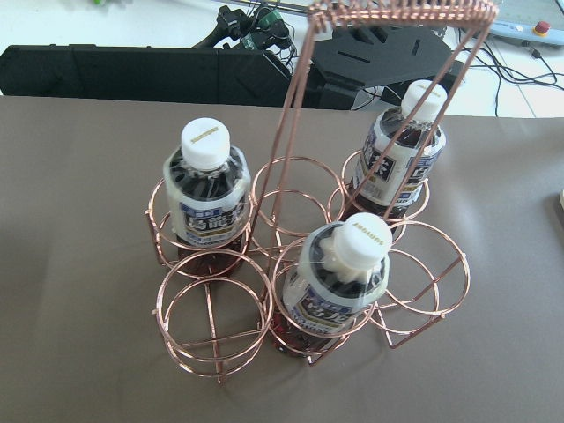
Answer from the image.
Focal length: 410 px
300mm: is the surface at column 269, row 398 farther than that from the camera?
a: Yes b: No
a
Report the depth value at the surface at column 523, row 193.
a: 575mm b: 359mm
a
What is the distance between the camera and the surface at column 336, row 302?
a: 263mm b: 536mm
a
